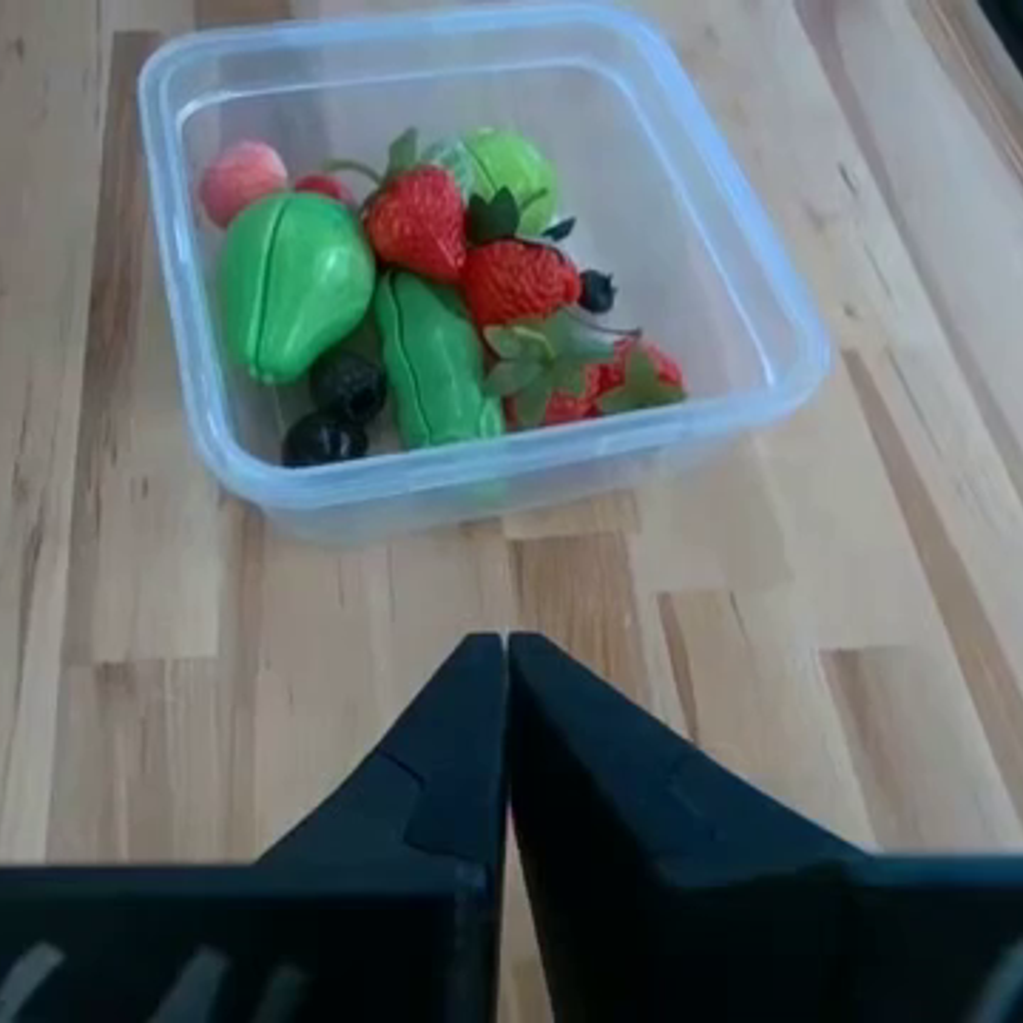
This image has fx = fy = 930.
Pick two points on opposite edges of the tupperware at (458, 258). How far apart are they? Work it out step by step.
Actual size ≈ 17.4 cm
Edges: (168, 305), (760, 210)
Size in the image = sqrt((760 - 168)^2 + (305 - 210)^2) = 600 px
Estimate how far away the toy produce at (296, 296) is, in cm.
29.1
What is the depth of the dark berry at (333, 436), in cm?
29.1
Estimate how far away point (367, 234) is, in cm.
29.2
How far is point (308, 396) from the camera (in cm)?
30.9
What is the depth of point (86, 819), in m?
0.243
